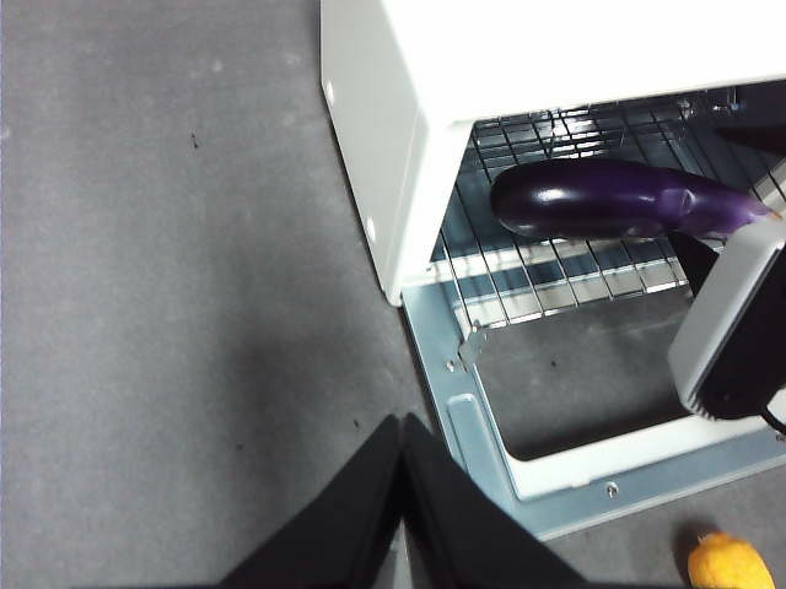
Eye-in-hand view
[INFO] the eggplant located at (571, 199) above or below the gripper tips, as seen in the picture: Above
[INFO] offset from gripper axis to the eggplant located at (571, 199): Right by 4 inches, up by 1 inch
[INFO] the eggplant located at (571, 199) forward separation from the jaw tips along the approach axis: 8 inches
